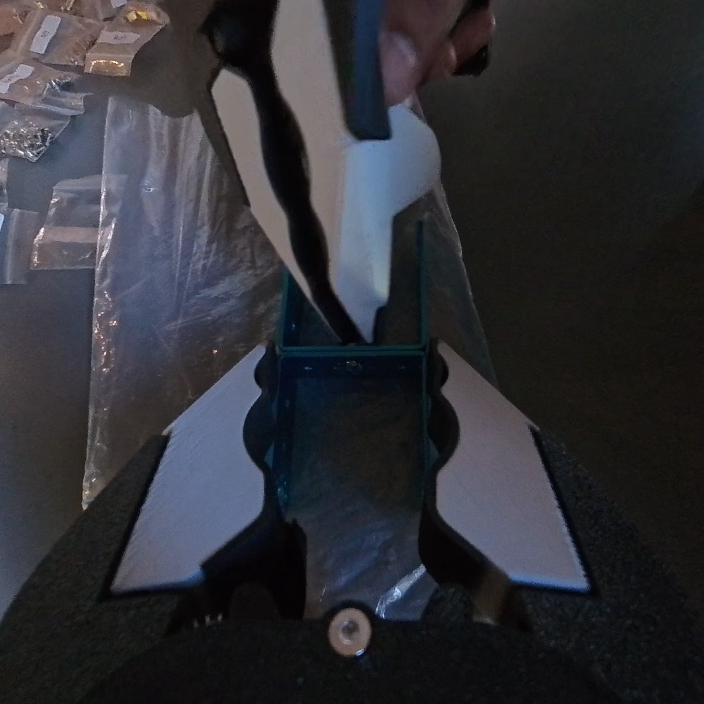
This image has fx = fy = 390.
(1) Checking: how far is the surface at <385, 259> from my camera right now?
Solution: 13.0 cm
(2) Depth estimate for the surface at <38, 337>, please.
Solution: 19.0 cm
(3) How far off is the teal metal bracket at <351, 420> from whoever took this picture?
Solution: 15.9 cm
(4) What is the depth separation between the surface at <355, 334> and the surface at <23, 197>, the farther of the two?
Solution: 7.8 cm
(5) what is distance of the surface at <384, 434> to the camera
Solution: 15.5 cm
